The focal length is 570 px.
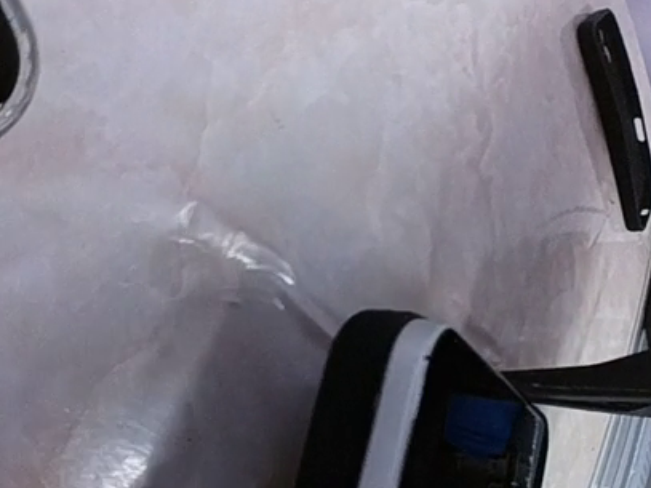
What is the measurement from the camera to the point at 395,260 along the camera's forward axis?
0.159 meters

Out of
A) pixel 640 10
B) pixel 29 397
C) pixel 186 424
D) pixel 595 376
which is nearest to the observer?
pixel 29 397

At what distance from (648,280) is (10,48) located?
0.454 meters

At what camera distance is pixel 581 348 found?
27.0cm

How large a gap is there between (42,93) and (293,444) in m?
0.092

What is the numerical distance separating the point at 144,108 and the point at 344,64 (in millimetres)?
63

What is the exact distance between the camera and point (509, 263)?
21.1cm

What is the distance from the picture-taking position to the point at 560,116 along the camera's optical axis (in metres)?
0.269

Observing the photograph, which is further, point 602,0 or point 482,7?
point 602,0

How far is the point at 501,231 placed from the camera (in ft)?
0.683

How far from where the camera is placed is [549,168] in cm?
24.9

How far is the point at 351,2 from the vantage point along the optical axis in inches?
6.00

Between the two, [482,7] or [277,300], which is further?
[482,7]

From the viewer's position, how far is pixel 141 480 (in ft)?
0.321

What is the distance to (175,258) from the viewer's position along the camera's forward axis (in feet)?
0.355

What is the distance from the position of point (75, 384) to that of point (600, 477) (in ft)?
1.037

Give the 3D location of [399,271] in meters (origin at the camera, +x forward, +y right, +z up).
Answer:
(0.159, 0.021, -0.008)

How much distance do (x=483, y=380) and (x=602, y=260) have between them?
21.9 cm

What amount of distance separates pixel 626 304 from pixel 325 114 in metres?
0.296

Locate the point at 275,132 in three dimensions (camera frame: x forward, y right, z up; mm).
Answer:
(129, -12, 26)

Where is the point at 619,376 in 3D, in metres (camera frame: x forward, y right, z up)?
(0.152, 0.089, -0.040)

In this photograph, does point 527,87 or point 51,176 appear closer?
point 51,176

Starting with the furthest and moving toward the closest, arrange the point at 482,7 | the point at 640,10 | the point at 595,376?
the point at 640,10 > the point at 482,7 > the point at 595,376
